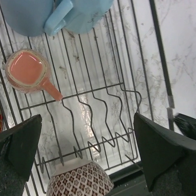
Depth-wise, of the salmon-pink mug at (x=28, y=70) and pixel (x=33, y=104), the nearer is the salmon-pink mug at (x=28, y=70).
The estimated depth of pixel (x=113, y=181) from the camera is 37 cm.
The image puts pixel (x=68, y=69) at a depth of 31 cm.
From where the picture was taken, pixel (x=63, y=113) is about 32 cm away.
